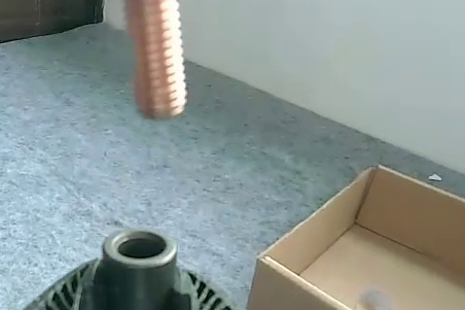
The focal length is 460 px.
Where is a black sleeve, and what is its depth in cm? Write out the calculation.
Pixel: (138, 296)
Edges: (94, 303), (189, 303)
Size in pixels = 189 − 94 = 95 px
True size ≈ 2.3 cm
Depth = focal length × true size / size in pixels = 460 × 2.3 / 95 = 11.1 cm
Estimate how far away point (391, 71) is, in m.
0.446
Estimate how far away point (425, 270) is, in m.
0.314
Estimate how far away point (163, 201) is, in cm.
36.5
